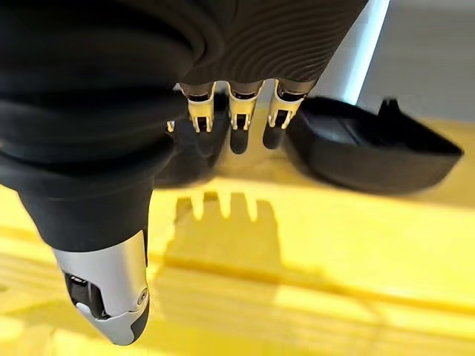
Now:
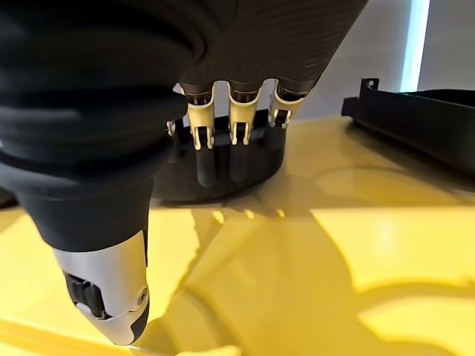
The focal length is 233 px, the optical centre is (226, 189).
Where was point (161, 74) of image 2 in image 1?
on the gripper
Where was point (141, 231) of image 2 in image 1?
on the gripper
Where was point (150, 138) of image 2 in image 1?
on the gripper
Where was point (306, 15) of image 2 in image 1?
on the gripper
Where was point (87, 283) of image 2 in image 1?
on the gripper
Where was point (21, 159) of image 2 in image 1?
on the gripper
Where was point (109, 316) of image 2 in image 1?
on the gripper
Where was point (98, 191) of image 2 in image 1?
on the gripper
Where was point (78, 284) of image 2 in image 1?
on the gripper
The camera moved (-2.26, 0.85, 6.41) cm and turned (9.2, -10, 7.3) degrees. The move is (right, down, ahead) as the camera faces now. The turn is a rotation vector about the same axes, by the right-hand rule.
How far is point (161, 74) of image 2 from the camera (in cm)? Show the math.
Match in image 1: it moves with the camera, so can't triangulate
Depth by eye: about 5.2 cm
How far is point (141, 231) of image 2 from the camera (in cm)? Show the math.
Match in image 1: it moves with the camera, so can't triangulate
Depth by eye: about 7.3 cm
